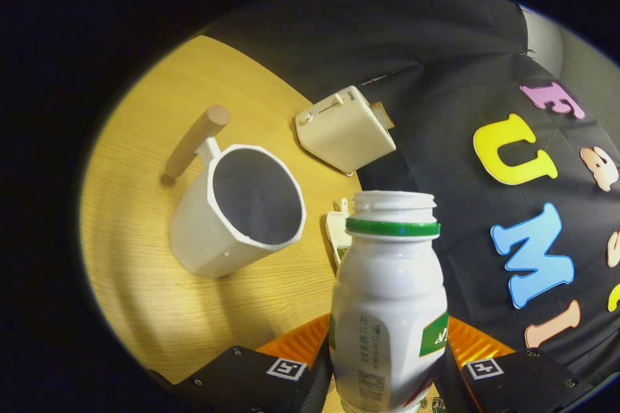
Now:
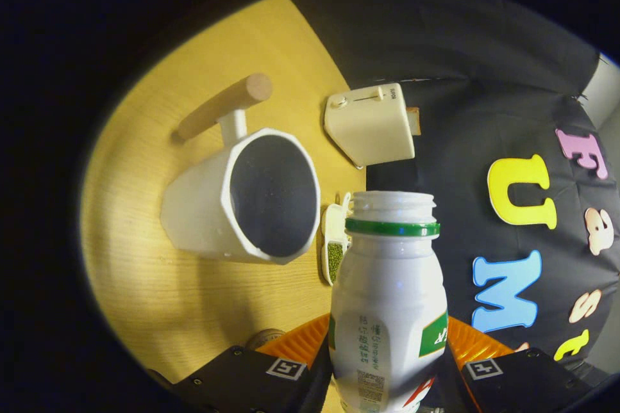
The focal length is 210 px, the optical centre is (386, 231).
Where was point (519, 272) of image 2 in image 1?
[540, 229]
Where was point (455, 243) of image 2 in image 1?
[466, 218]
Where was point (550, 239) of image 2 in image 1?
[557, 188]
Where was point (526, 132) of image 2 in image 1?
[494, 97]
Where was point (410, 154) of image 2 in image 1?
[391, 147]
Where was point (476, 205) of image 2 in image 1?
[474, 177]
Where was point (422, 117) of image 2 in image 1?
[390, 110]
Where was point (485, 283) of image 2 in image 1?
[510, 250]
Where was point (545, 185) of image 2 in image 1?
[531, 139]
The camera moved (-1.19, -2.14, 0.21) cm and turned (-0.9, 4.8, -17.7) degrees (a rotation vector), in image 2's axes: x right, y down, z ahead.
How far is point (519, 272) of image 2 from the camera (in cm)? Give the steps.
Match in image 1: (540, 229)
Lens distortion: too large to triangulate
Estimated depth ≈ 58.3 cm
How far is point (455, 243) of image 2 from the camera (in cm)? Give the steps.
Match in image 1: (466, 218)
Lens distortion: small
Without the rotation = (466, 218) rotated by (0.9, -4.8, 17.7) degrees = (447, 237)
Disparity in x = 447 - 455 = -8 px, too small to triangulate
Estimated depth ≈ 63.1 cm
